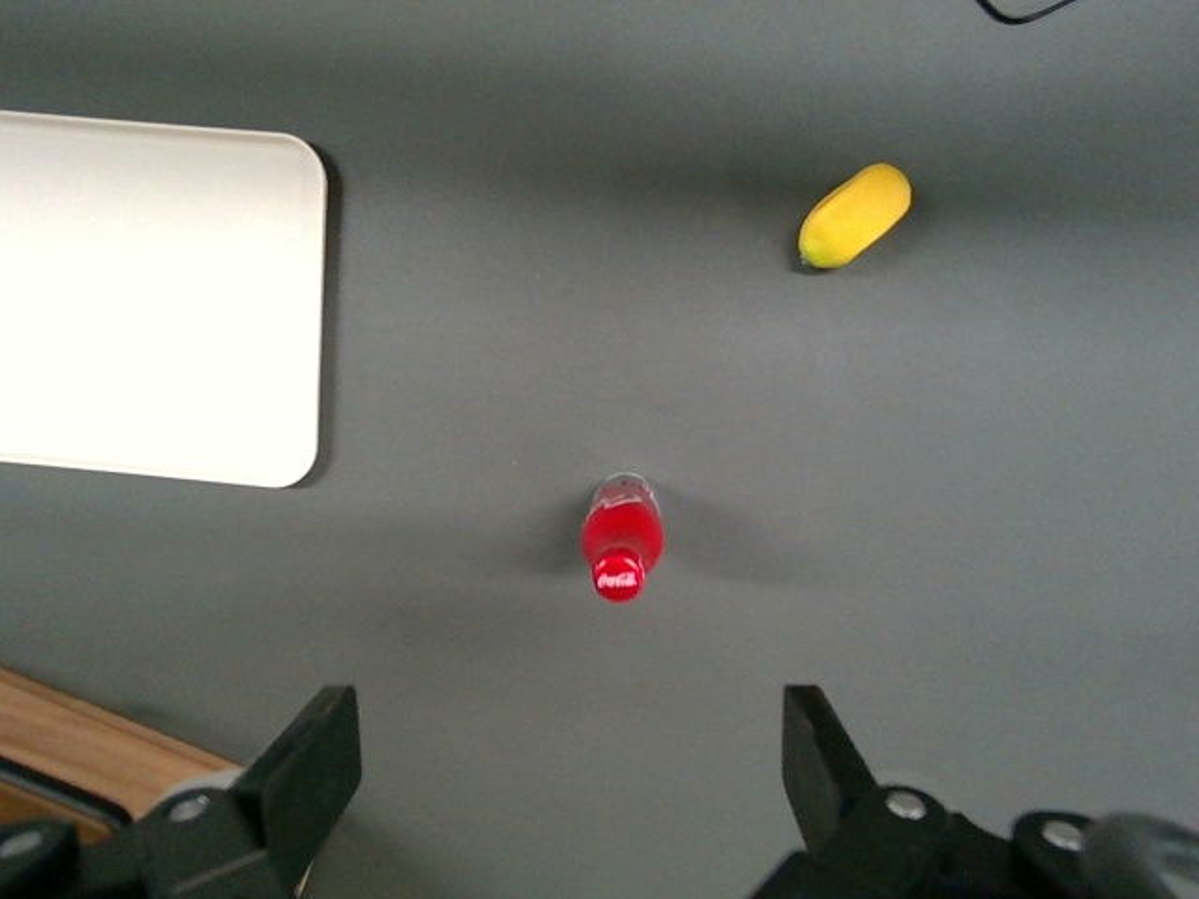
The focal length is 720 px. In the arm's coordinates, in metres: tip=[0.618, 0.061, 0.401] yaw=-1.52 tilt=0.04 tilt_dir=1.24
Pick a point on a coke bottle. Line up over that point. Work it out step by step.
Coke bottle: at (622, 540)
Going straight down, the gripper lands at: (616, 458)
Gap right in the picture ~ 0.008 m
Gap up in the picture ~ -0.023 m
Picture right, in the arm's axes = (cos(yaw), sin(yaw)) = (cos(-1.52), sin(-1.52)) = (0.051, -0.999)
Picture up, in the arm's axes = (-sin(yaw), cos(yaw)) = (0.999, 0.051)
Move = gap right * picture right + gap up * picture up = 0.008 * (0.051, -0.999) + (-0.023) * (0.999, 0.051) = (-0.023, -0.009) m
Goal = tip + move = (0.618, 0.061) + (-0.023, -0.009) = (0.595, 0.052) m
Distance to move = sqrt((-0.023)**2 + (-0.009)**2) = 0.025 m
Already lined up (within 0.02 m)? 0.025 >= 0.02, so no
